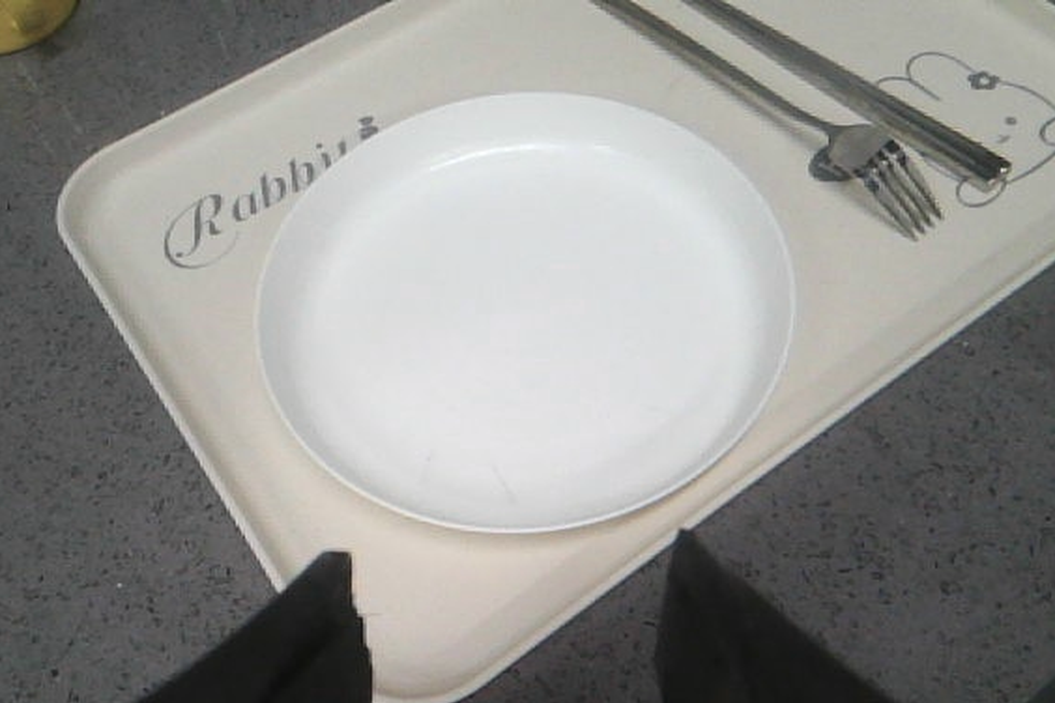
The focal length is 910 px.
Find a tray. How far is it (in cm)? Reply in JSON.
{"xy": [173, 214], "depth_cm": 36.7}
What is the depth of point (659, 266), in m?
0.34
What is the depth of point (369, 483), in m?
0.30
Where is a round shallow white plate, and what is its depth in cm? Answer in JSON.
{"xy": [526, 307], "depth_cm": 33.1}
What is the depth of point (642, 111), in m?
0.36
